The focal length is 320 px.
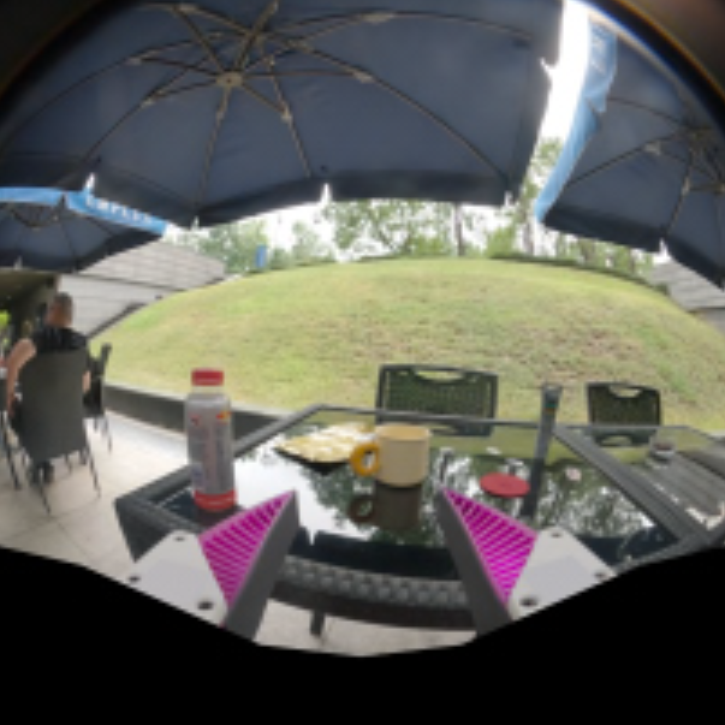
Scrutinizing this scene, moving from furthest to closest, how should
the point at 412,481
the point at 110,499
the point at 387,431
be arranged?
1. the point at 110,499
2. the point at 387,431
3. the point at 412,481

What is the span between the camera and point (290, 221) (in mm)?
5814

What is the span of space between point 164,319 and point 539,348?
21.499 feet

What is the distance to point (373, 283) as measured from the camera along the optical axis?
5.082 m

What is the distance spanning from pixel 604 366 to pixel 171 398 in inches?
196.69

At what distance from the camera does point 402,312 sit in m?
4.408

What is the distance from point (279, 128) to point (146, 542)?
82.14 inches

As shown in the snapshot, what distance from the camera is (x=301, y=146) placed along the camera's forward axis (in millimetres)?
1652

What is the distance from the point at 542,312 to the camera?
4093 millimetres

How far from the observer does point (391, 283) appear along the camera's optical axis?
5.042 metres

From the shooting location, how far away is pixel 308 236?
5769mm

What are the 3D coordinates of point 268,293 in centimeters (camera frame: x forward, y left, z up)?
(534.0, 165.5, 122.0)

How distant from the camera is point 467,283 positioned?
4.830 meters

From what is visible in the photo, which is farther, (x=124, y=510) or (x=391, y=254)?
(x=391, y=254)

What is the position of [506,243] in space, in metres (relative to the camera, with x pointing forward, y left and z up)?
(4.979, -2.592, 2.157)

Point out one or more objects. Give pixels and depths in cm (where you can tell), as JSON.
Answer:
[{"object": "pale cup", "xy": [402, 452], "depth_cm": 45.1}, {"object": "seated person", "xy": [59, 337]}, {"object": "clear water bottle", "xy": [211, 438]}, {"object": "glass patio table", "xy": [625, 503]}, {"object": "yellow dish", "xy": [322, 441], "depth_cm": 64.1}]

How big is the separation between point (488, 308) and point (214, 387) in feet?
14.739

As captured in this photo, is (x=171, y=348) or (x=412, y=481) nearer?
(x=412, y=481)
